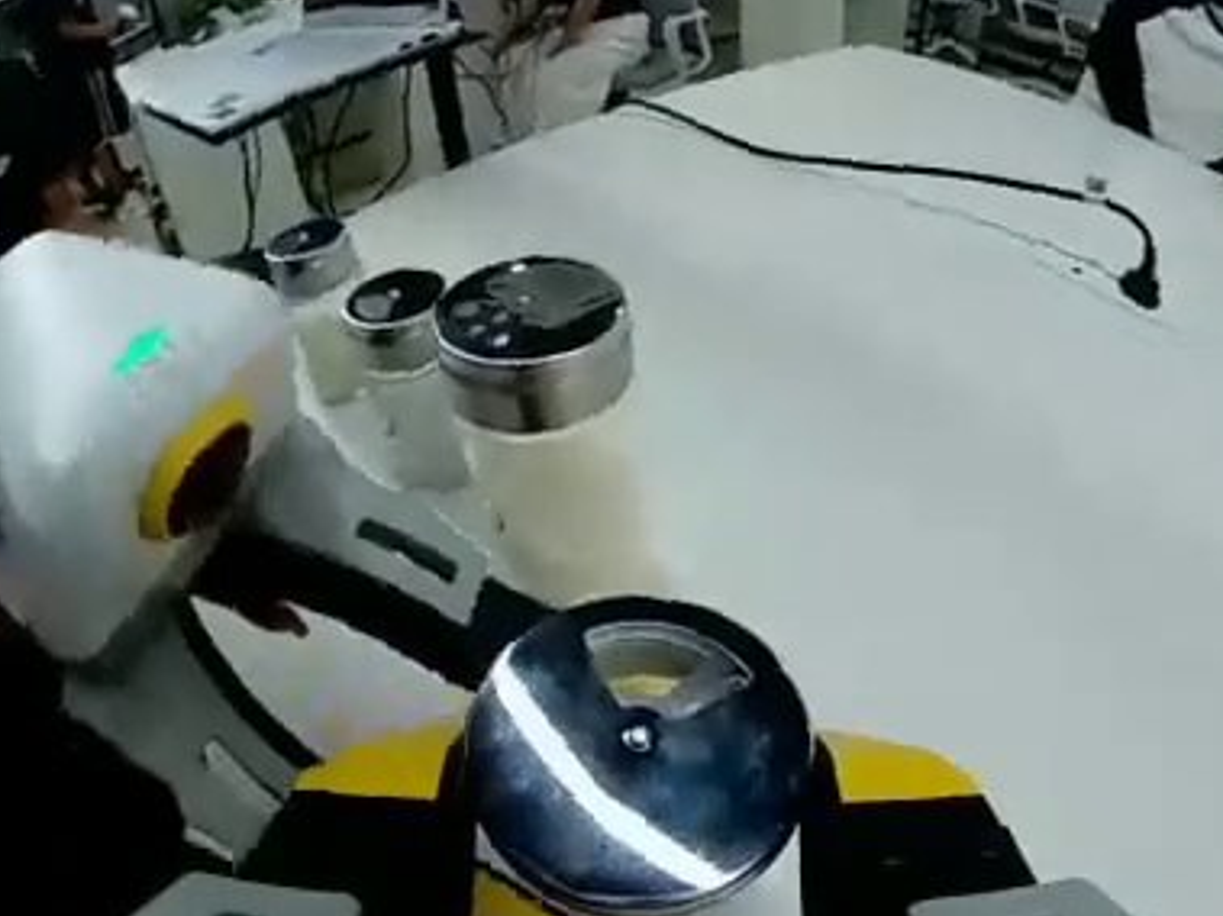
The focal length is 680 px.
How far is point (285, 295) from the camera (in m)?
0.294
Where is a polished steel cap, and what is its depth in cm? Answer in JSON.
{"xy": [640, 740], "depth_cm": 9.8}
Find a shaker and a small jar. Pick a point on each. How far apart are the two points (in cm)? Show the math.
Shaker: at (534, 330), depth ~ 16.8 cm
Small jar: at (311, 259), depth ~ 28.6 cm
Offset in the image plane ~ 13.8 cm
Depth offset = 28.6 - 16.8 = 11.8 cm
Distance = sqrt(offset in the image plane**2 + depth offset**2) = sqrt(13.8**2 + 11.8**2) = 18.2 cm
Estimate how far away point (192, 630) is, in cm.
11.4
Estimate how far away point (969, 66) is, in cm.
361.1
